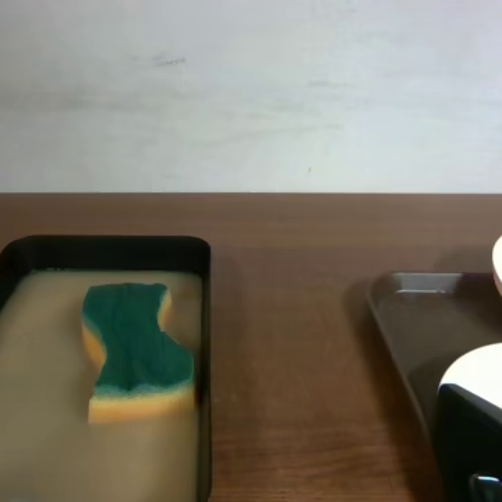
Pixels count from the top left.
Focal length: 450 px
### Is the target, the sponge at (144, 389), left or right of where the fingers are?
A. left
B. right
A

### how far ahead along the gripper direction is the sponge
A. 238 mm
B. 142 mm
B

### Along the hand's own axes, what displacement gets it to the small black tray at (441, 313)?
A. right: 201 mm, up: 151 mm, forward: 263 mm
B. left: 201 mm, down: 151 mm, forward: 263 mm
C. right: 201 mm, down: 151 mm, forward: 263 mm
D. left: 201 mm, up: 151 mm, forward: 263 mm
C

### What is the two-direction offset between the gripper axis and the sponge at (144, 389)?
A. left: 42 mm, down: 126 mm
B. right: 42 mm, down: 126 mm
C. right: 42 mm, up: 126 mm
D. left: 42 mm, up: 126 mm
A

